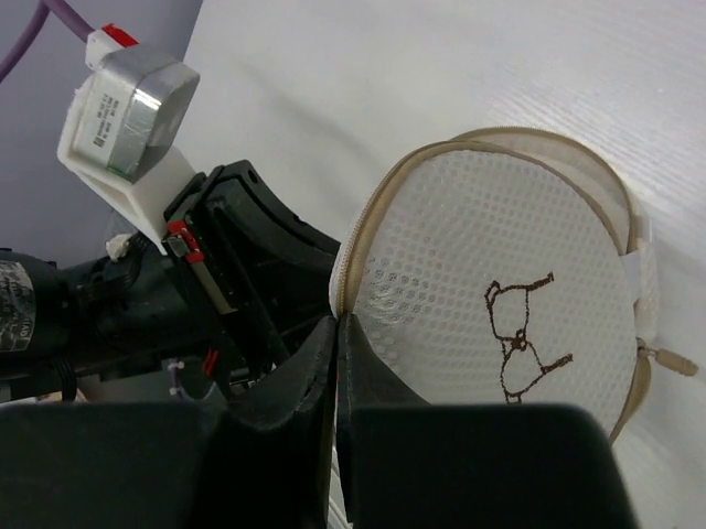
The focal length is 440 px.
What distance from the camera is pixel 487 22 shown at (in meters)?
0.289

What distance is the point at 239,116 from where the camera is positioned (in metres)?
0.463

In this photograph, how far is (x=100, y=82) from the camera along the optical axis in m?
0.145

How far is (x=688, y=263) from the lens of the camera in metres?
0.223

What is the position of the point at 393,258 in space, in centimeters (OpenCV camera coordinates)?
(1.3, -0.3, 15.1)

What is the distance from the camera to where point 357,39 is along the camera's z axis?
0.358m

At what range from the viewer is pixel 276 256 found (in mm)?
189

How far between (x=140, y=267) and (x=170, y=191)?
0.042 m

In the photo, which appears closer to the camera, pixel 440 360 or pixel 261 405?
pixel 261 405

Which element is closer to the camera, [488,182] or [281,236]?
[488,182]

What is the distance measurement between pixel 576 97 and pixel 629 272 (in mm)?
110

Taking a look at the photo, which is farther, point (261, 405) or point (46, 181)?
point (46, 181)

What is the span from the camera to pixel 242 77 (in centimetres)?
45.8

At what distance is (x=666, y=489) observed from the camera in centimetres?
23.1

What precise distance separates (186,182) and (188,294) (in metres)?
0.049

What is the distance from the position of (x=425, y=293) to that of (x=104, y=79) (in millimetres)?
132

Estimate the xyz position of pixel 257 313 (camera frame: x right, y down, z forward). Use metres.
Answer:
(-0.044, 0.021, 0.196)
